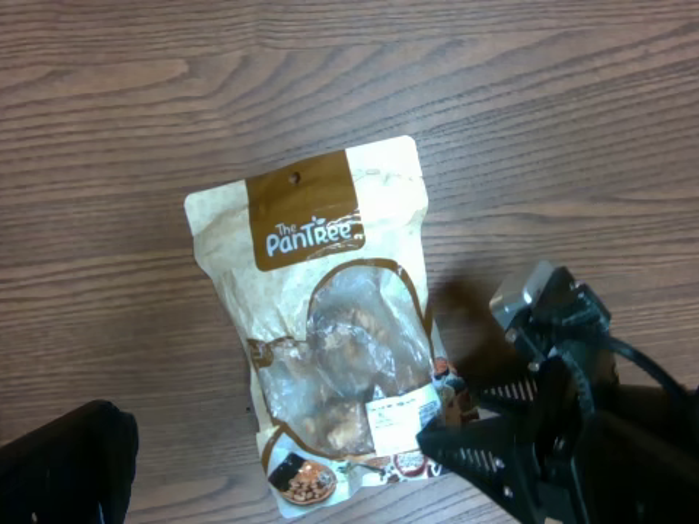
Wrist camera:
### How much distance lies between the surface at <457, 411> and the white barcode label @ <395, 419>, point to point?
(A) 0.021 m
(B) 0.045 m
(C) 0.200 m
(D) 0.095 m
(B)

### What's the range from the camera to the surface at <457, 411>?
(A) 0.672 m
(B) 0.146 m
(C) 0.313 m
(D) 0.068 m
(C)

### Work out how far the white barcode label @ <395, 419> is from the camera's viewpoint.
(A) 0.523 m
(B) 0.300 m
(B)

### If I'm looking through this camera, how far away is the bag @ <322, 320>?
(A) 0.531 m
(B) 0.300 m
(B)

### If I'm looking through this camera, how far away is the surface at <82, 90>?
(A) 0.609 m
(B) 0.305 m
(B)

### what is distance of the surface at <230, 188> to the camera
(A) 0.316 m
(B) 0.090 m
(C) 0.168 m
(A)

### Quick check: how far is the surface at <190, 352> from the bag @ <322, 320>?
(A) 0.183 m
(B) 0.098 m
(B)

